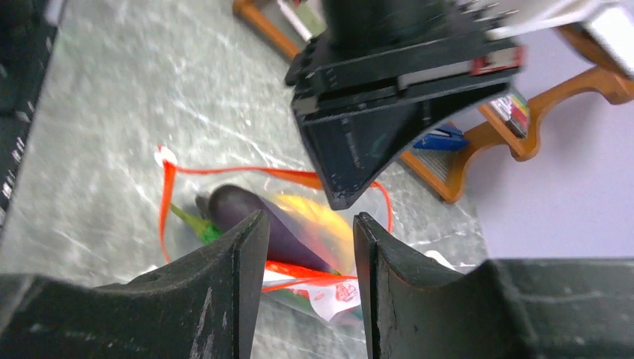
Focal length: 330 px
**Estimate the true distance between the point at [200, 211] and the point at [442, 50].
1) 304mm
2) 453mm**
1)

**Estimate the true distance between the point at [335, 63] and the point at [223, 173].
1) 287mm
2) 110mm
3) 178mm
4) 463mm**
1)

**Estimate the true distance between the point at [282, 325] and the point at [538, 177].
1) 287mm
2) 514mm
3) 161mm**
2)

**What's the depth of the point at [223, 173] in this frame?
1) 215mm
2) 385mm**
2)

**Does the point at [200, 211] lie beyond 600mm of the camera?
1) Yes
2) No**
2)

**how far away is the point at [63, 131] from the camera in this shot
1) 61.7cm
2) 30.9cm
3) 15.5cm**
2)

